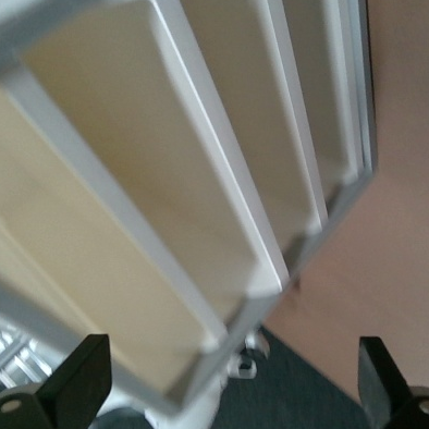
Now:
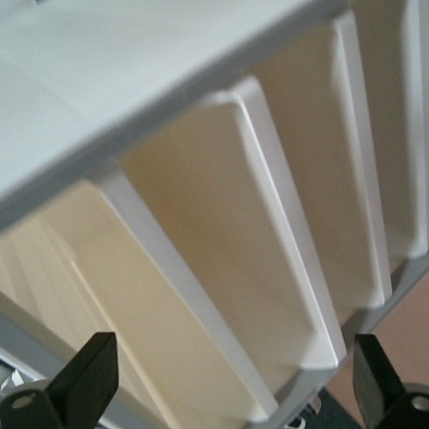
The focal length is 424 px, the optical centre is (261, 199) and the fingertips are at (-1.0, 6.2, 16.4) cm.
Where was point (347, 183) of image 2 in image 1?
[274, 103]
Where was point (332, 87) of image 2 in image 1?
out of view
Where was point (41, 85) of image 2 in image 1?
out of view
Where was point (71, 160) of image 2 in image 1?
out of view
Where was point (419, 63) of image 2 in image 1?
out of view
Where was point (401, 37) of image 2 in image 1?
out of view
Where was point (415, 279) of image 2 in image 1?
[349, 203]
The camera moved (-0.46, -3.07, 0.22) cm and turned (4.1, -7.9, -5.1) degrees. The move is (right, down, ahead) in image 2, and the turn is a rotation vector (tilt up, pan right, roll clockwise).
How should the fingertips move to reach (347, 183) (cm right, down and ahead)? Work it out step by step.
In image 1: (274, 103)
Lens distortion: small
Without the rotation = (274, 103) rotated by (-4.1, 7.9, 5.1) degrees = (340, 137)
Parallax in y = 137 - 183 = -46 px
Pixels from centre = 137 - 199 = -62 px
Depth = (focal length * move down - pixels from centre * move ahead) / parallax = (424 * (-3.07) - (-62) * 0.22) / (-46) = (-1301.68 - (-13.64)) / (-46) = -1288.04 / (-46) = 28.0 cm
Right of the camera = (x - centre x) * depth / focal length = (347 - 261) * 28.0 / 424 = 5.7 cm
Down from the camera = (y - centre y) * depth / focal length = (183 - 199) * 28.0 / 424 = -1.1 cm
From the fingertips = (right, down, depth) - fingertips = (5.7, -1.1, 28.0) - (-1.0, 6.2, 16.4) = (6.7, -7.3, 11.6) cm
Between the fingers? no
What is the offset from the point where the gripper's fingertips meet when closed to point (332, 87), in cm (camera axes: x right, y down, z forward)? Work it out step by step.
In image 1: out of view, so can't triangulate
Estimated depth ≈ 23.3 cm
Right of the camera = (x - centre x) * depth / focal length = (332 - 261) * 23.3 / 424 = 3.9 cm
Down from the camera = (y - centre y) * depth / focal length = (87 - 199) * 23.3 / 424 = -6.2 cm
From the fingertips = (right, down, depth) - fingertips = (3.9, -6.2, 23.3) - (-1.0, 6.2, 16.4) = (4.9, -12.4, 6.9) cm
Between the fingers? no
